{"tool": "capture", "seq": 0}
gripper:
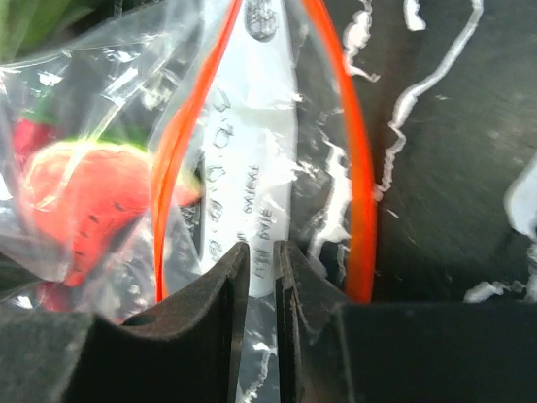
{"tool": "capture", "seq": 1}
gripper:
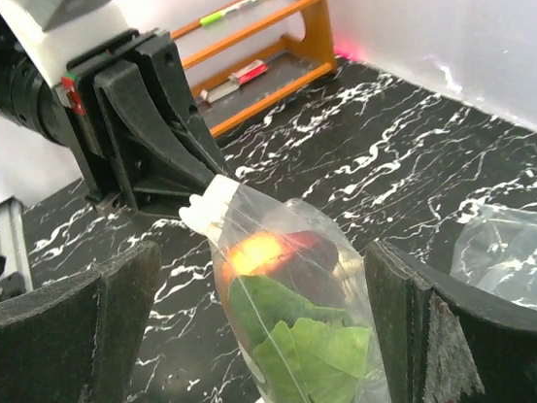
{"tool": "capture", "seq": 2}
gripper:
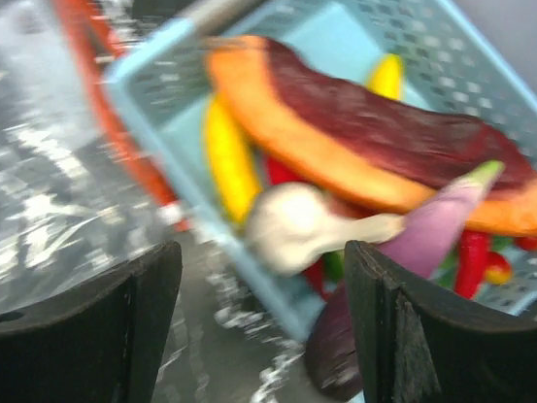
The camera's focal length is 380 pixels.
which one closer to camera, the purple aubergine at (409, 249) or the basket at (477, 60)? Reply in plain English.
The purple aubergine is closer to the camera.
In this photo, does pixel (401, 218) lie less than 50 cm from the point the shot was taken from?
yes
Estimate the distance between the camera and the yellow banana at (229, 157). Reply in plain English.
Estimated at 27.3 cm.
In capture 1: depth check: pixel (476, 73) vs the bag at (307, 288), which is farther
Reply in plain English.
Pixel (476, 73) is further.
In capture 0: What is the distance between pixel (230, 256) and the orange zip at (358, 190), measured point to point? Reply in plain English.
Just about 4.9 cm.
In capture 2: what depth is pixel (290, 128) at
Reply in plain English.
Close to 24.6 cm.
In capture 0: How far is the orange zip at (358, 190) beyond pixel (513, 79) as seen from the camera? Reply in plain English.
3.1 cm behind.
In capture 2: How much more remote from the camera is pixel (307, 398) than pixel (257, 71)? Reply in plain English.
It's 3.9 cm farther away.
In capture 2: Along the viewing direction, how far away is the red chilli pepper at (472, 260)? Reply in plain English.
That's 26.2 cm.
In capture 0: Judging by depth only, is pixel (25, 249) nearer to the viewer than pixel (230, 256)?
no
